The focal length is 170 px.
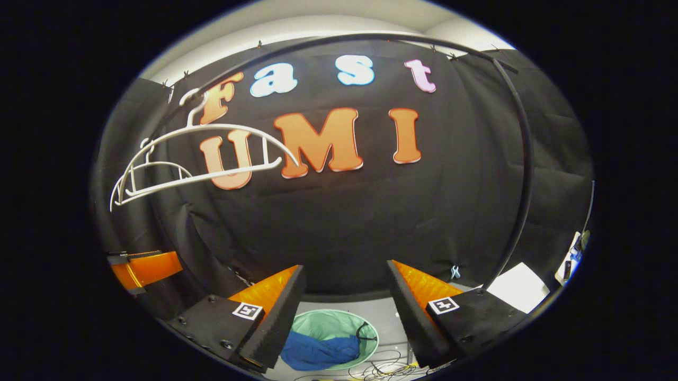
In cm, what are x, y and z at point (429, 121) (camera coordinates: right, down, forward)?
(46.7, -43.2, 73.1)

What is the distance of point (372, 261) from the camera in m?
0.903

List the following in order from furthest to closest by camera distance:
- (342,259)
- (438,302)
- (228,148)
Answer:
(342,259) → (228,148) → (438,302)

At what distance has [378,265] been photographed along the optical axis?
918 mm

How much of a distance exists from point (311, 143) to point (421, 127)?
1.811 feet

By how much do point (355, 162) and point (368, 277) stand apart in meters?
0.788

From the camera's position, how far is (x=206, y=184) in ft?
2.100

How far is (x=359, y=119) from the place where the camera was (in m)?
0.702

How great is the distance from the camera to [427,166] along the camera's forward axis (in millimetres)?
780

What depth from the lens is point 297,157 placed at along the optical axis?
70.2 cm

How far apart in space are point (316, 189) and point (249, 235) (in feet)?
1.481

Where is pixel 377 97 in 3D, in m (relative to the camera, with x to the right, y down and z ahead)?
(0.181, -0.534, 0.683)

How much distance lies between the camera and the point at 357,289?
99.1 cm

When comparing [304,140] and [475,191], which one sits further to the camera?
[475,191]

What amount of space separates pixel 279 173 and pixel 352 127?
0.400 m

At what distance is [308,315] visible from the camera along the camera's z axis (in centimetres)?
54.4

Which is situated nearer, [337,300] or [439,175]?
[439,175]
